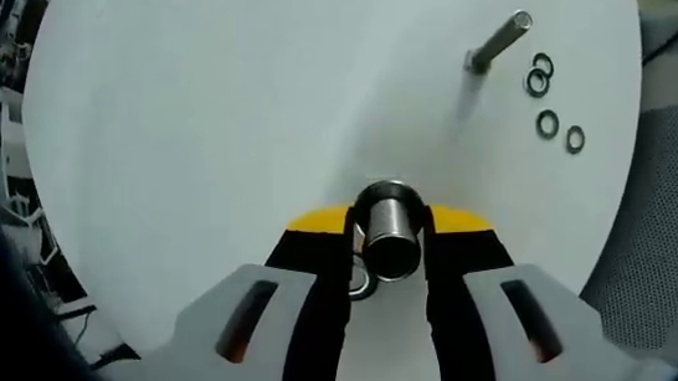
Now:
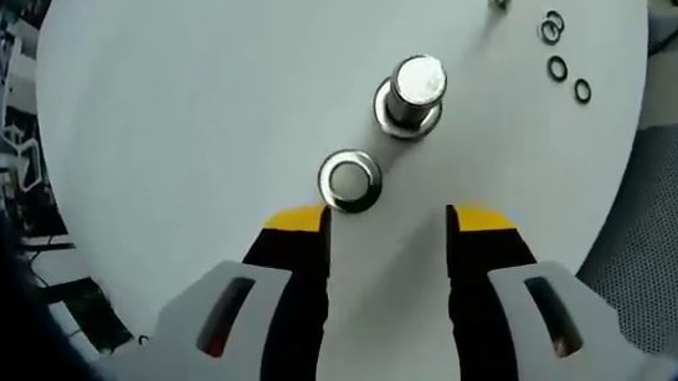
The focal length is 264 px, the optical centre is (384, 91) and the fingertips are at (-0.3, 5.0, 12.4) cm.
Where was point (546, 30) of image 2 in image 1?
[533, 81]
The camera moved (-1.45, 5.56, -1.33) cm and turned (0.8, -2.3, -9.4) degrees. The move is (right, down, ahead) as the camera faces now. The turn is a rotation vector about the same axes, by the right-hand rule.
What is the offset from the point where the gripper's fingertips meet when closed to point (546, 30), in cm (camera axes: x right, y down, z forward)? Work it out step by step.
Match in image 1: (533, 81)
Lens distortion: too large to triangulate
Depth by eye ≈ 16.3 cm
Right of the camera ≈ 11.9 cm
Down from the camera ≈ -4.4 cm
Offset = (right, down, depth) - fingertips = (11.9, -4.4, 16.3) - (-0.3, 5.0, 12.4) = (12.2, -9.4, 3.9) cm
Between the fingers? no
